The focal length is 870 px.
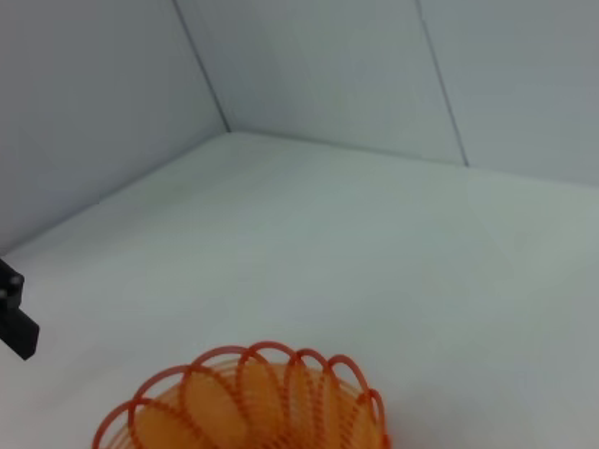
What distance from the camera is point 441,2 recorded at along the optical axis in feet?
1.965

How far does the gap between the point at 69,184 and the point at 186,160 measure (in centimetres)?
12.4

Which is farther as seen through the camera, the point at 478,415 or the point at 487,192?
the point at 487,192

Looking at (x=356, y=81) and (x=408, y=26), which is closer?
(x=408, y=26)

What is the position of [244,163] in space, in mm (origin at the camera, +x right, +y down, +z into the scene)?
(-56, -62, 886)

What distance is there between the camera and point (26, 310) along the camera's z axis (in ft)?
2.459

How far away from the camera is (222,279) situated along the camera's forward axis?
66.2 cm

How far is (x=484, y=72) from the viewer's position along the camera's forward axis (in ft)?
1.979

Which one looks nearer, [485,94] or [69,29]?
[485,94]

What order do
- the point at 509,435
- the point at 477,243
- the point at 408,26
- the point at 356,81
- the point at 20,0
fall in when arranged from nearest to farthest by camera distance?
the point at 509,435
the point at 477,243
the point at 408,26
the point at 356,81
the point at 20,0

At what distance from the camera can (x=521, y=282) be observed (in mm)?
513

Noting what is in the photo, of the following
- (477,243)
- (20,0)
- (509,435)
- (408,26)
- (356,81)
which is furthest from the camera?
(20,0)

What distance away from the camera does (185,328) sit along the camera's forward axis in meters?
0.616

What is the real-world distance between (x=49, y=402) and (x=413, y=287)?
254mm

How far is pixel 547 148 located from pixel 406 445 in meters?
0.261

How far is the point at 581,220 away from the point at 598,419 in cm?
18.4

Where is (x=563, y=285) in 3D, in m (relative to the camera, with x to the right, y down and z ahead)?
(0.151, 0.035, 0.494)

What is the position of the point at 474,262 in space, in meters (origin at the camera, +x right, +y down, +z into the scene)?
(0.111, 0.024, 0.552)

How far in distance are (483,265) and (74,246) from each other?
17.47 inches

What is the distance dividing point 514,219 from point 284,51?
0.319 meters

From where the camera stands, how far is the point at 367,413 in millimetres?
391

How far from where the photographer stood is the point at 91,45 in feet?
2.967

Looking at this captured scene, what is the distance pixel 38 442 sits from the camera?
0.557m
